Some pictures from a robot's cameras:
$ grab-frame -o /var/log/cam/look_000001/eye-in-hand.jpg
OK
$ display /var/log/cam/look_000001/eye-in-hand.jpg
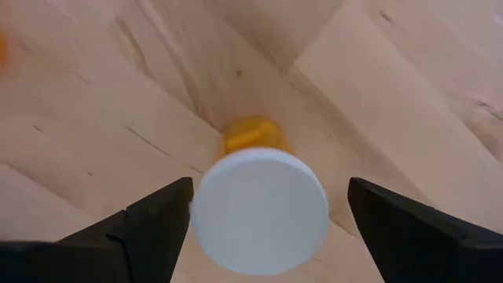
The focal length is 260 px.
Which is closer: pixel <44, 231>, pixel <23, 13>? pixel <23, 13>
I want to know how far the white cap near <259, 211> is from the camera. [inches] around 3.1 in
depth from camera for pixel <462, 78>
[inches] around 5.2 in
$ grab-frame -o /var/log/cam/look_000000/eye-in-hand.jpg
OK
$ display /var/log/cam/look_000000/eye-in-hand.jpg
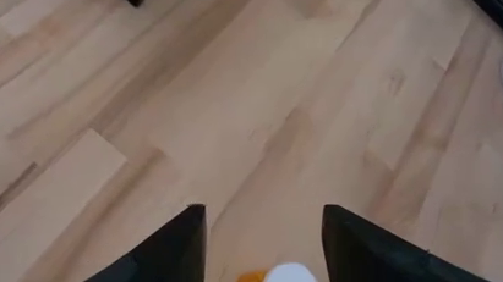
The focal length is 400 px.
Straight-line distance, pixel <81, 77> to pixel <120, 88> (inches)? around 1.3 in
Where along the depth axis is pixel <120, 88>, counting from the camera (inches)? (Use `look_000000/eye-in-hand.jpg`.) around 13.9 in
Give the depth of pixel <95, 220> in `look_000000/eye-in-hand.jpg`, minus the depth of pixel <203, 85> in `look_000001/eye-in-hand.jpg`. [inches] 7.1 in
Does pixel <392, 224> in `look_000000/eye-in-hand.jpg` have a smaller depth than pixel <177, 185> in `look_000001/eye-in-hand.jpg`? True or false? false
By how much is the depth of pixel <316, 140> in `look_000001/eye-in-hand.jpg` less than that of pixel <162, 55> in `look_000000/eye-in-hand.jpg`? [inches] 9.4 in
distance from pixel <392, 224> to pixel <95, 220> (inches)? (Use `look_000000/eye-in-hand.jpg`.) around 12.0 in
